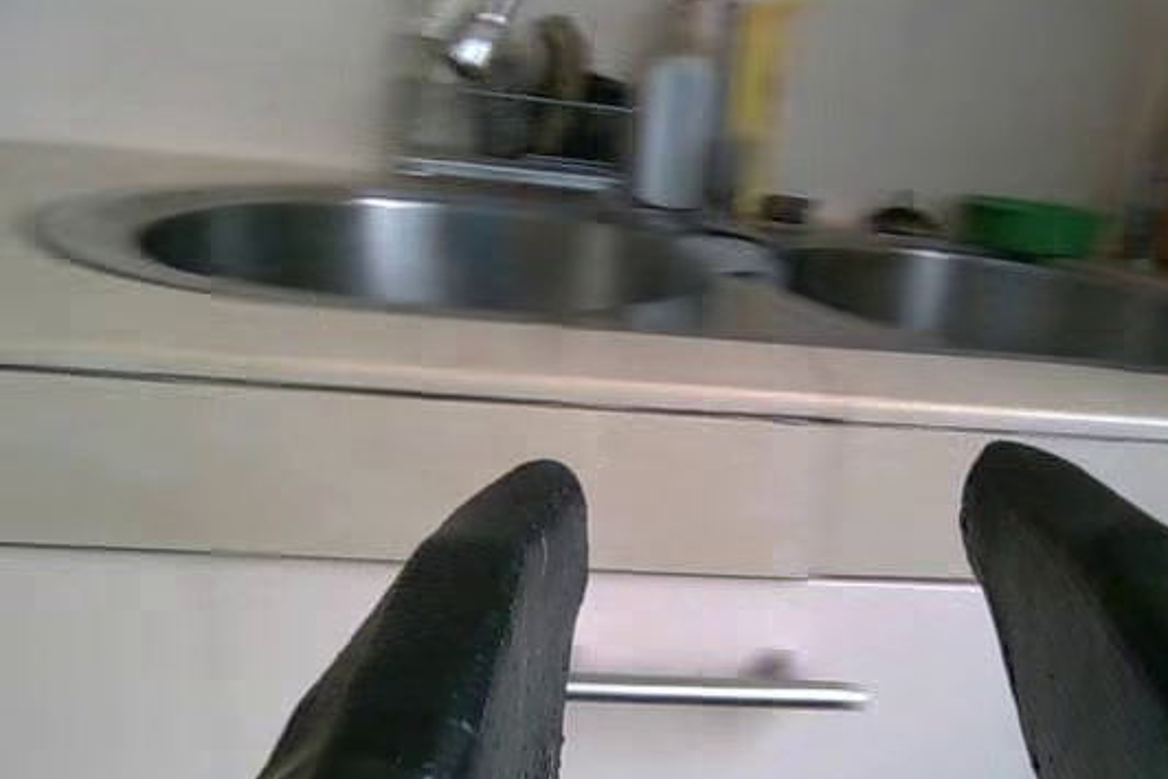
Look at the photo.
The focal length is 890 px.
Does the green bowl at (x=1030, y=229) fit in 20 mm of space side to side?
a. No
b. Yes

a

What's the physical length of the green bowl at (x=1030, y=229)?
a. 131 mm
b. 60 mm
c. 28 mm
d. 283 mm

a

